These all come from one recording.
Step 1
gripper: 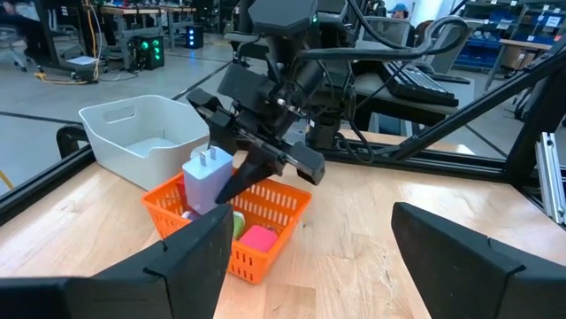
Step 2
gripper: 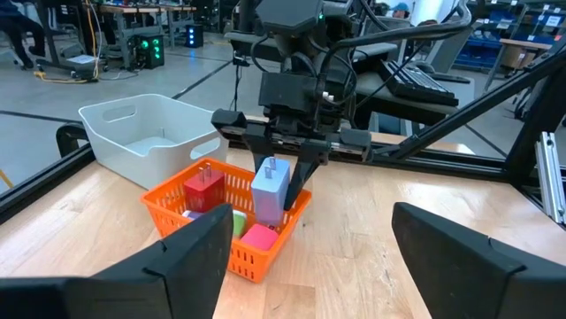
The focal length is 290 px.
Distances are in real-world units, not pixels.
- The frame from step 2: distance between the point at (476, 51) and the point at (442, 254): 244 in.
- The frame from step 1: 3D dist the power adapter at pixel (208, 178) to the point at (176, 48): 244 in.
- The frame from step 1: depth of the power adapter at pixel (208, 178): 11 in.
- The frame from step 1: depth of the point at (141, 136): 20 in.
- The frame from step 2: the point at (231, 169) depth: 14 in.
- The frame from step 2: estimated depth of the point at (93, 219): 13 in.
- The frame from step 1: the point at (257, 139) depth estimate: 13 in.
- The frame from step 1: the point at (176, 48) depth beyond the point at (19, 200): 209 in.
